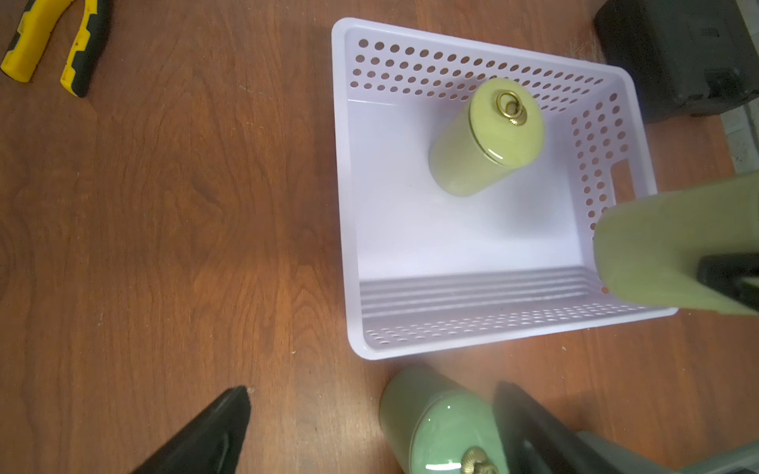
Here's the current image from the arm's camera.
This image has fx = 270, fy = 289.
> Comparing the yellow-green tea canister with the basket at (472, 270), is it an error to call the yellow-green tea canister the smaller one?
no
> To photograph it on a seamless paper sweep, which of the yellow-green tea canister or the basket at (472, 270) would need the shorter sheet?
the yellow-green tea canister
